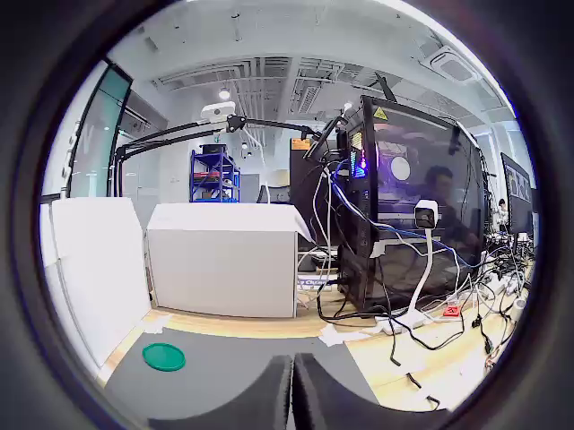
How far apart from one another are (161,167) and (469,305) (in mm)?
5127

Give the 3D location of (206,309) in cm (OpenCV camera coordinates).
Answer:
(-18.7, 19.7, 51.3)

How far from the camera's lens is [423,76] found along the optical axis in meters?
2.356

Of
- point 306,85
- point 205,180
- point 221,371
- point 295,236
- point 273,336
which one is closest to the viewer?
point 221,371

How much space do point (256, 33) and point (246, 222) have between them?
9.208 ft

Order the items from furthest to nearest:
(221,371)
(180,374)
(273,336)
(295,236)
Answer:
(295,236) → (273,336) → (221,371) → (180,374)

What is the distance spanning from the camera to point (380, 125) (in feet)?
1.529

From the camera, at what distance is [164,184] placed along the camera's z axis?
14.382 feet

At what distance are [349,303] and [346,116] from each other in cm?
46.1

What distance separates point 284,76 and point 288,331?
13.384 feet

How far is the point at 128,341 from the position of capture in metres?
0.301

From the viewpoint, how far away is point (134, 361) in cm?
24.6

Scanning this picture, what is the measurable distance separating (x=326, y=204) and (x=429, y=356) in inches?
18.31

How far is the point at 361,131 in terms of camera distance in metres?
0.482

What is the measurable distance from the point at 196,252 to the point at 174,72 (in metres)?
3.281

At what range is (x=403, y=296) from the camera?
0.514 metres

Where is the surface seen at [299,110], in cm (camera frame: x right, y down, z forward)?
(20.1, -238.2, 495.2)

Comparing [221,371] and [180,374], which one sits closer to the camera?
[180,374]

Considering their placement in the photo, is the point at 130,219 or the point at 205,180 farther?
the point at 205,180

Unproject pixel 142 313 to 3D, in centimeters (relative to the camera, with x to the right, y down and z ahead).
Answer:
(-33.3, 20.6, 42.7)

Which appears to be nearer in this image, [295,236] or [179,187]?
[295,236]

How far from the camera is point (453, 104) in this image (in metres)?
3.101

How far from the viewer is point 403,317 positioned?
439 mm
